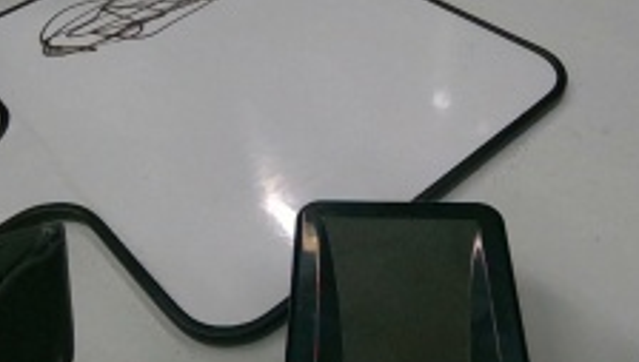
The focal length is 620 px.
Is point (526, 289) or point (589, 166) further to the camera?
point (589, 166)

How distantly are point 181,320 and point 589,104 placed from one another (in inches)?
5.98

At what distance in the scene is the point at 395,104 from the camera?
21.7 centimetres

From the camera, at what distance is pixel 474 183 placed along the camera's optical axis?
19.3cm

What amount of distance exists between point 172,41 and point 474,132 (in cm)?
12.6

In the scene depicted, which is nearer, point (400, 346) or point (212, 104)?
point (400, 346)

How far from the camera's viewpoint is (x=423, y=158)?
19.8cm

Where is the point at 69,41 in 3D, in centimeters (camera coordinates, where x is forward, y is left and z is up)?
(25.7, 10.4, 5.8)

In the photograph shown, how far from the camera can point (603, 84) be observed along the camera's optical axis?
22.1 centimetres

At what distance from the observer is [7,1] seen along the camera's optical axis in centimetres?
28.9

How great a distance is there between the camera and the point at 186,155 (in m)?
0.21

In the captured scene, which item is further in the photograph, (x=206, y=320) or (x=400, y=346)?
(x=206, y=320)

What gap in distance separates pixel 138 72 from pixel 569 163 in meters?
0.16

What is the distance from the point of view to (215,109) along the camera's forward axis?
0.22m

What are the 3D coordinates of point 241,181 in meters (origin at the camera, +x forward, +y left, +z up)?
(0.198, 0.025, 0.000)

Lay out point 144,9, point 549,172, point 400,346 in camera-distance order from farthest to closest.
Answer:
point 144,9, point 549,172, point 400,346

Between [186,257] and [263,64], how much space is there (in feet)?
0.30

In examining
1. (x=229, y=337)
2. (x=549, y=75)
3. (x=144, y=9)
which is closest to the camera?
(x=229, y=337)

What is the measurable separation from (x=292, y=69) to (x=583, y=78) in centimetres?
10.4

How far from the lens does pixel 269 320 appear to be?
0.16 metres

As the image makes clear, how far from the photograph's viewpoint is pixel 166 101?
0.23 m

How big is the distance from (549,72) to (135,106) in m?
0.15

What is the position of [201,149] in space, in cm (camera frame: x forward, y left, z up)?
(20.8, 4.0, 1.0)
